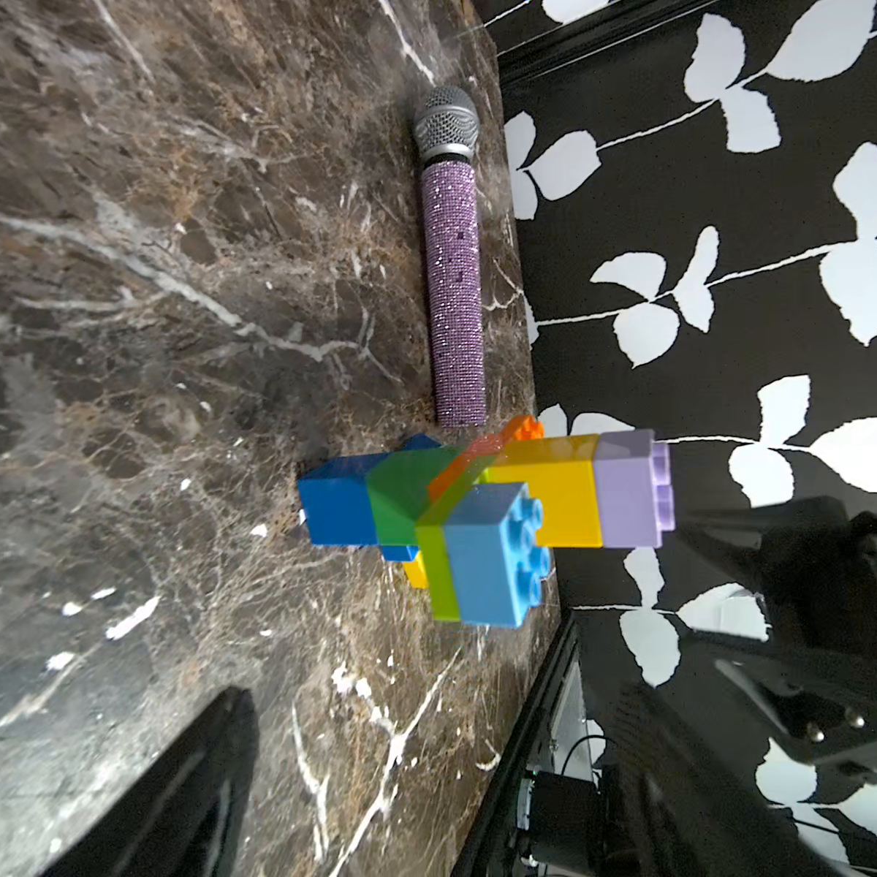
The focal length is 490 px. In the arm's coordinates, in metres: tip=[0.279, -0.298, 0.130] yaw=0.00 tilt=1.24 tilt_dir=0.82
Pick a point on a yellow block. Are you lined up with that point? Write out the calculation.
Yellow block: pixel (551, 464)
Spot straight below the gripper: (80, 663)
Gap right in the picture ≈ 0.086 m
Gap up in the picture ≈ 0.060 m
Picture right, in the arm's axes = (cos(yaw), sin(yaw)) = (cos(0.00), sin(0.00)) = (1.000, 0.000)
Picture up, in the arm's axes = (-sin(yaw), cos(yaw)) = (0.000, 1.000)
Move = gap right · picture right + gap up · picture up = 0.086 · (1.000, 0.000) + 0.060 · (0.000, 1.000) = (0.086, 0.060) m
New position = tip + move = (0.279, -0.298) + (0.086, 0.060) = (0.365, -0.238) m
Distance to move = √(0.086² + 0.060²) = 0.105 m
Lined up (within 0.02 m)? 0.105 ≥ 0.02, so no
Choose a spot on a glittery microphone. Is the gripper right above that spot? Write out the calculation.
Glittery microphone: pixel (449, 123)
Spot straight below the gripper: (80, 663)
Gap right in the picture ≈ 0.163 m
Gap up in the picture ≈ 0.320 m
Picture right, in the arm's axes = (cos(yaw), sin(yaw)) = (cos(0.00), sin(0.00)) = (1.000, 0.000)
Picture up, in the arm's axes = (-sin(yaw), cos(yaw)) = (0.000, 1.000)
Move = gap right · picture right + gap up · picture up = 0.163 · (1.000, 0.000) + 0.320 · (0.000, 1.000) = (0.163, 0.320) m
New position = tip + move = (0.279, -0.298) + (0.163, 0.320) = (0.442, 0.022) m
Distance to move = √(0.163² + 0.320²) = 0.359 m
Lined up (within 0.02 m)? 0.359 ≥ 0.02, so no
